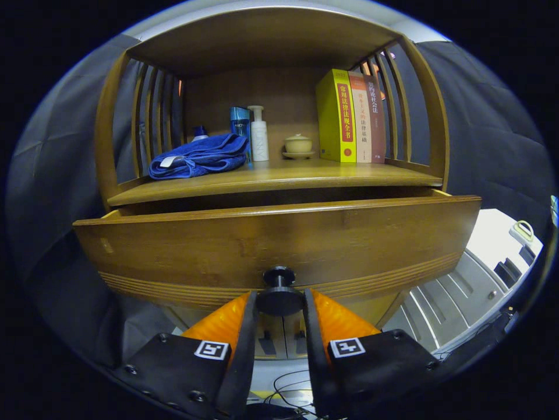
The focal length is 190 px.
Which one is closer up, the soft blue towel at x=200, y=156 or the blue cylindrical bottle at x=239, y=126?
The soft blue towel, it seems.
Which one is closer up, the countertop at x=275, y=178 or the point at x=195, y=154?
The countertop at x=275, y=178, it seems.
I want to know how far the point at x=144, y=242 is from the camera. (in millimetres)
161 mm.
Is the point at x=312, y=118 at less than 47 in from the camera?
yes
